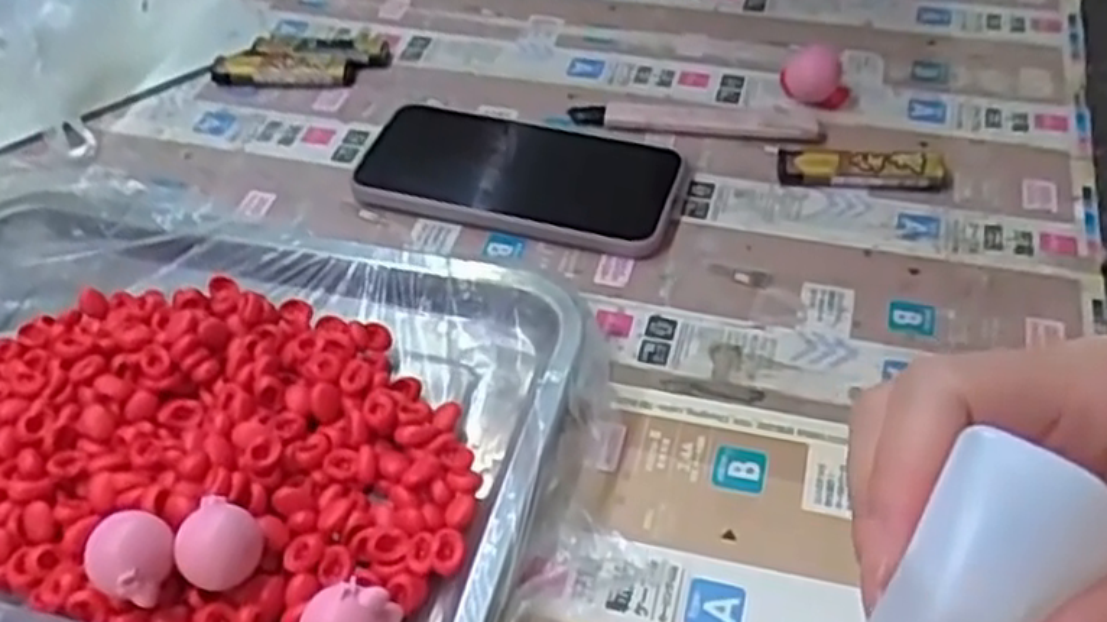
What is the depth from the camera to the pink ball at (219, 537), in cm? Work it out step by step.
Edge pixels: (217, 495), (217, 591)
Real size parallel to the image plane: about 3.4 cm
Size in the image = 591 - 495 = 96 px
Focal length: about 1020 px
Distance from the camera = focal length * real size / size in the image = 1020 * 3.4 / 96 = 36.1 cm
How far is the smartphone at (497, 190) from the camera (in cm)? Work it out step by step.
Edge pixels: (367, 148), (674, 211)
Real size parallel to the image plane: about 15.8 cm
Size in the image = sqrt((674 - 367)^2 + (211 - 148)^2) = 313 px
Distance from the camera = focal length * real size / size in the image = 1020 * 15.8 / 313 = 51.5 cm
